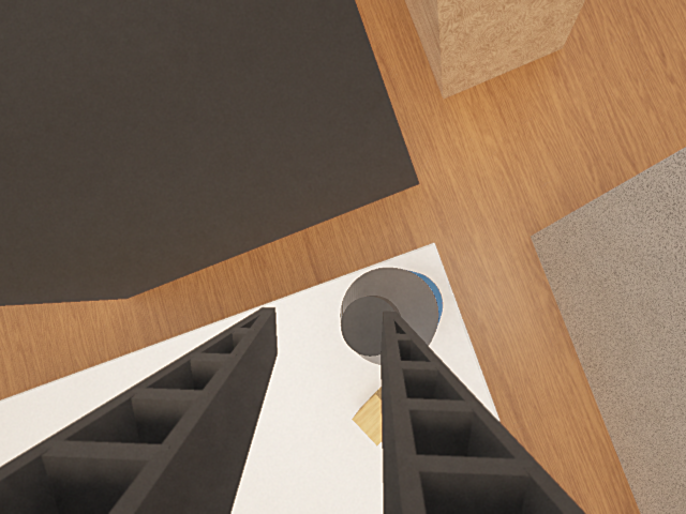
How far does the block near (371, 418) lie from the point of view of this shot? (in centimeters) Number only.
37.3

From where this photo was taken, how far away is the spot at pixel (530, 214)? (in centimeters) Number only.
123.8

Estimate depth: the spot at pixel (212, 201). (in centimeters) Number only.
91.0

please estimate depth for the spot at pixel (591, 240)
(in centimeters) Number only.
74.6

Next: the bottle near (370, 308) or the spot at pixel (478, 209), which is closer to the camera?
bottle near (370, 308)

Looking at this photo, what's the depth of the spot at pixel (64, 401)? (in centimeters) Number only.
49.7

